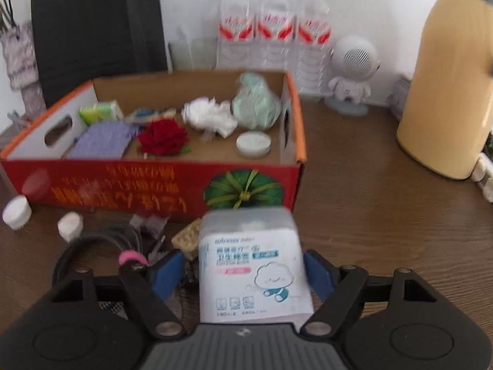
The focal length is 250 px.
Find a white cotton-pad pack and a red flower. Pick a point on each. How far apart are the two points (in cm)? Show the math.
White cotton-pad pack: at (254, 265), depth ≈ 12.5 cm
Red flower: at (163, 137), depth ≈ 27.7 cm
Gap in the image plane ≈ 14.0 cm
Depth gap = 27.7 - 12.5 = 15.2 cm
Total distance = √(gap in the image plane² + depth gap²) = √(14.0² + 15.2²) = 20.7 cm
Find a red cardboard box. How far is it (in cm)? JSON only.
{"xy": [148, 187], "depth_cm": 18.7}
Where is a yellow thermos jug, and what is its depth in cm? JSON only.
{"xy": [449, 91], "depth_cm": 21.6}
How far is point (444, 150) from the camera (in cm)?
25.3
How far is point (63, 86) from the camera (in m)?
0.368
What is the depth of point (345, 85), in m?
0.382
